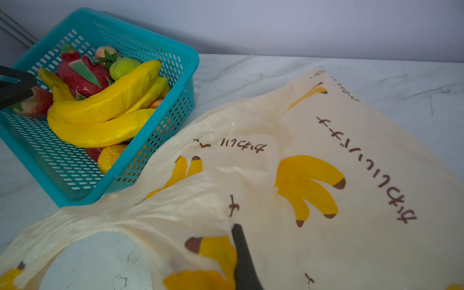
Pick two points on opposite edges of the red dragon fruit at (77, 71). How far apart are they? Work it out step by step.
Real span: about 6.7 cm
Edge pixels: (66, 83), (93, 58)
Span in pixels = sqrt((93 - 66)^2 + (83 - 58)^2) = 37 px
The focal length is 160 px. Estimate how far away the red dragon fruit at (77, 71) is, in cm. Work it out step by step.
Distance from the camera = focal length * real span / span in pixels = 160 * 6.7 / 37 = 29.0 cm
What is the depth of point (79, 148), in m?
0.301
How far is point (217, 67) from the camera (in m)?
0.370
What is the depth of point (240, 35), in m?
0.354
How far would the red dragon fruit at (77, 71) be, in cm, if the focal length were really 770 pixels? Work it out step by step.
Distance from the camera = focal length * real span / span in pixels = 770 * 6.7 / 37 = 139.4 cm
